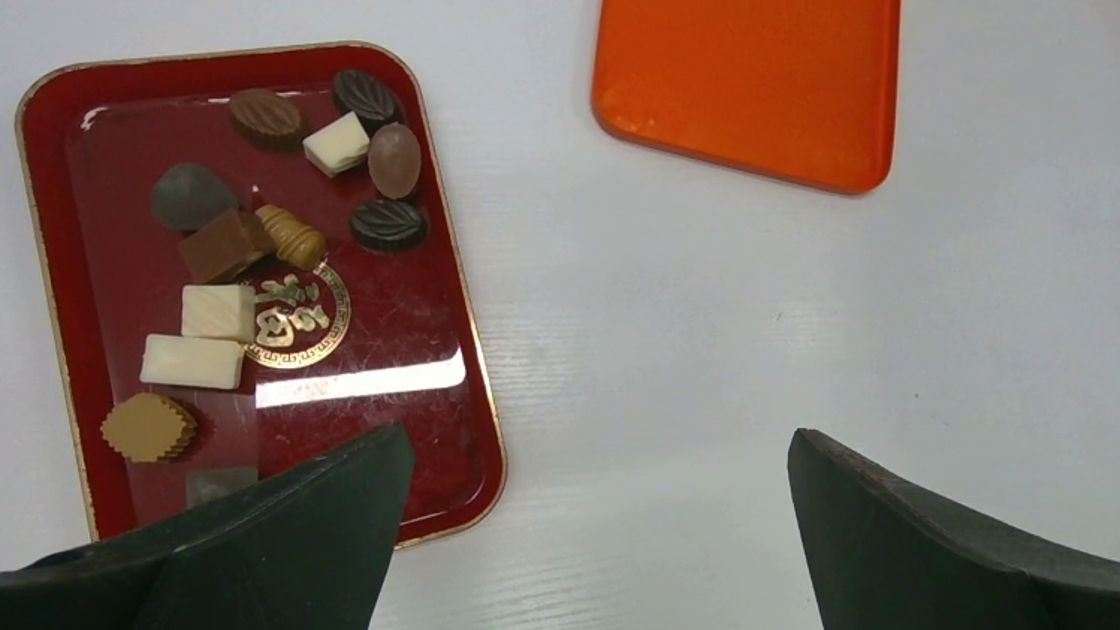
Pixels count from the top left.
Prompt: For the chocolate @ (192, 195), is its width over 1 centimeter? True or false?
Response: True.

Prompt: How far from the chocolate @ (192, 195) is the orange lid @ (742, 83)?
Response: 29.2 centimeters.

